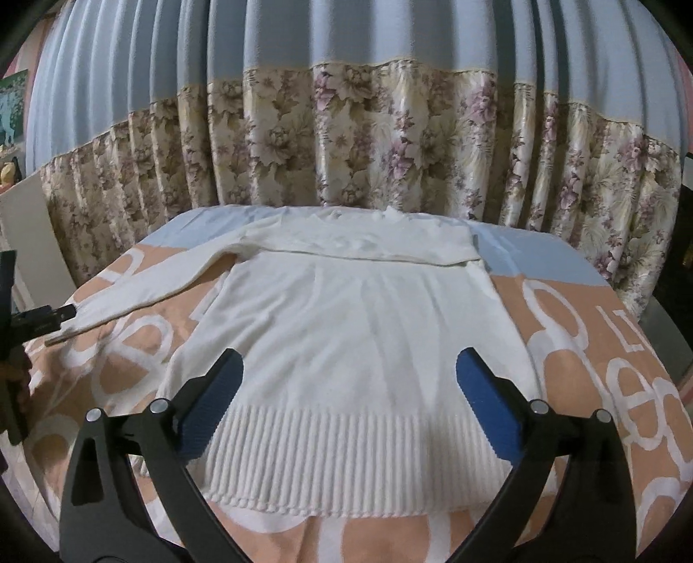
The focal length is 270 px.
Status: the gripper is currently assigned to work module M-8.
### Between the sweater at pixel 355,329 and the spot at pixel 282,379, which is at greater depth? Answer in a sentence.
That's the sweater at pixel 355,329.

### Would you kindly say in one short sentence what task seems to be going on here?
Grippers appear to be spreading out or folding a white sweater.

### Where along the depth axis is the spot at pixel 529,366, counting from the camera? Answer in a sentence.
I'd estimate 21.5 cm.

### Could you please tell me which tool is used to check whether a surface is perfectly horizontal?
A spirit level

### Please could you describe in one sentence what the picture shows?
A white knitted garment with a ribbed hem lies on a tan, white and blue patterned cover, with blue and floral curtains behind it and black gripper fingers in front.

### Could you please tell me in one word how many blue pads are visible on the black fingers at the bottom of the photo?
Two

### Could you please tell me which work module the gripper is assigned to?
The gripper is assigned to work module M-8.

